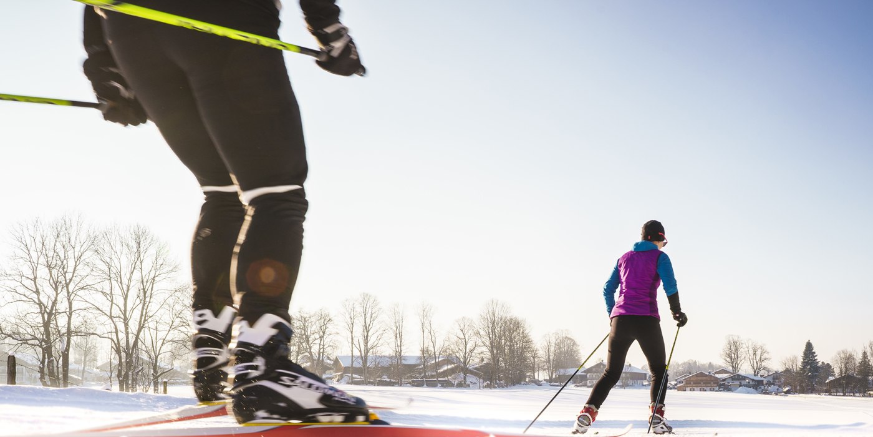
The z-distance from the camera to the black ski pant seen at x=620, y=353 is 4.03 meters.
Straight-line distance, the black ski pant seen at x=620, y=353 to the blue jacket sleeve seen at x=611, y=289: 0.51 meters.
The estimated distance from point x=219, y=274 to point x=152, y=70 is 0.65 meters.
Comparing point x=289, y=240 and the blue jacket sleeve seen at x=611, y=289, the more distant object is the blue jacket sleeve seen at x=611, y=289.
